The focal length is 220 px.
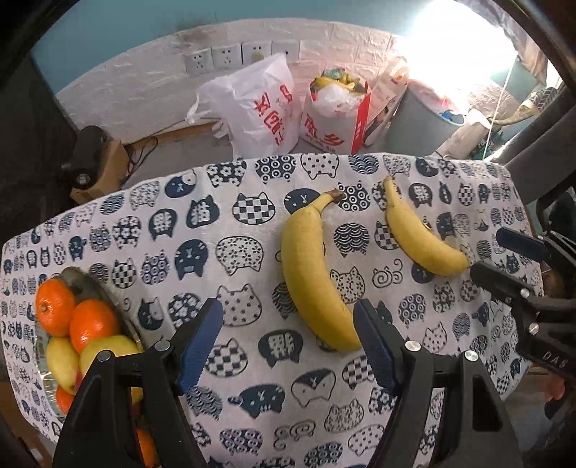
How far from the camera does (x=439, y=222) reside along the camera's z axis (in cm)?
23.5

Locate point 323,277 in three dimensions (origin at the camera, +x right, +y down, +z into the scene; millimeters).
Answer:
(30, 27, 175)

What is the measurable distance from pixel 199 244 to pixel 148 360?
13.7 centimetres

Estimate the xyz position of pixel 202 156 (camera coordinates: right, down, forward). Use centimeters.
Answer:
(-29.0, -29.8, 68.3)

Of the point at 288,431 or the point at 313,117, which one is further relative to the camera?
the point at 313,117

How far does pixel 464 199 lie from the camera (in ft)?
0.790

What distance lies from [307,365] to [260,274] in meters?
0.093

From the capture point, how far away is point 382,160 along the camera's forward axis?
23.4 cm

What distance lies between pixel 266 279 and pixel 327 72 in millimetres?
624

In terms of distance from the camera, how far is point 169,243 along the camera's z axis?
199 mm

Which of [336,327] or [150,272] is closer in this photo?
[336,327]

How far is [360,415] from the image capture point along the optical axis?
6.43 inches

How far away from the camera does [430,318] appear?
0.676 ft

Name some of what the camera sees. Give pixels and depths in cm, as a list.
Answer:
- cat-print tablecloth (252, 396): 15.4 cm

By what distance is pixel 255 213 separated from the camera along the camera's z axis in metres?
0.211

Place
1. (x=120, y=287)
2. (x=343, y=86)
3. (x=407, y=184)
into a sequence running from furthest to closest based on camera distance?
(x=343, y=86), (x=407, y=184), (x=120, y=287)

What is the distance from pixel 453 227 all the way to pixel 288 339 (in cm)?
24.7

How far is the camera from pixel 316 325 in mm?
169
